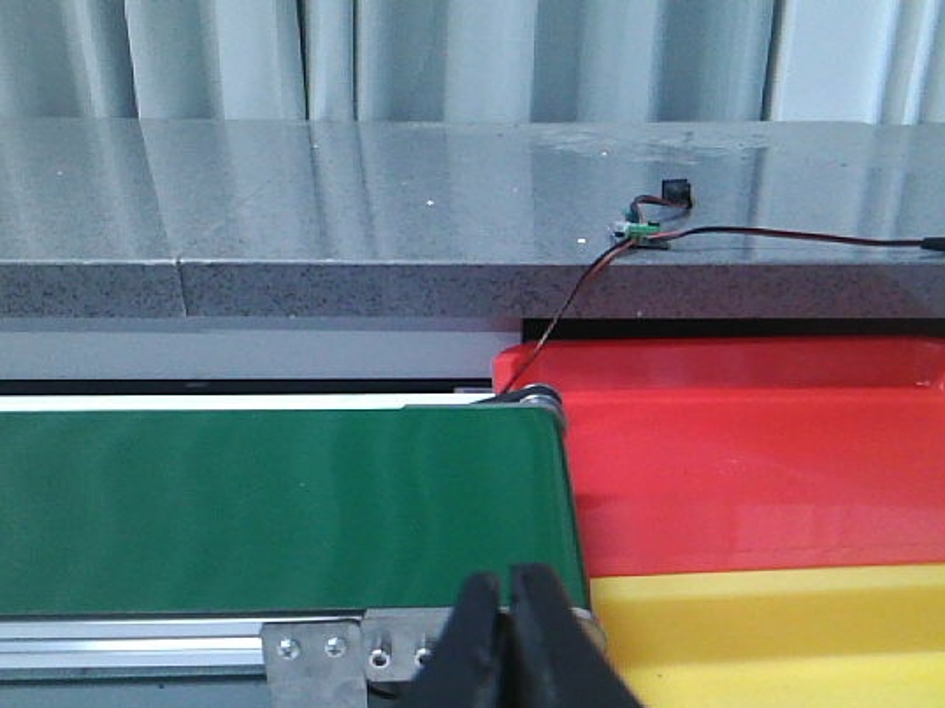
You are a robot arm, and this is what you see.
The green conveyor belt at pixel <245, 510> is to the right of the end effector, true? Nope.
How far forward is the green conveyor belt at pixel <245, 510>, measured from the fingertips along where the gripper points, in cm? Approx. 20.6 centimeters.
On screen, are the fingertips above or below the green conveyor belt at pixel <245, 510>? Below.
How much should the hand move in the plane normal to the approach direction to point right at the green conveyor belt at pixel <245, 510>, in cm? Left 10.5 centimeters / down 8.9 centimeters.
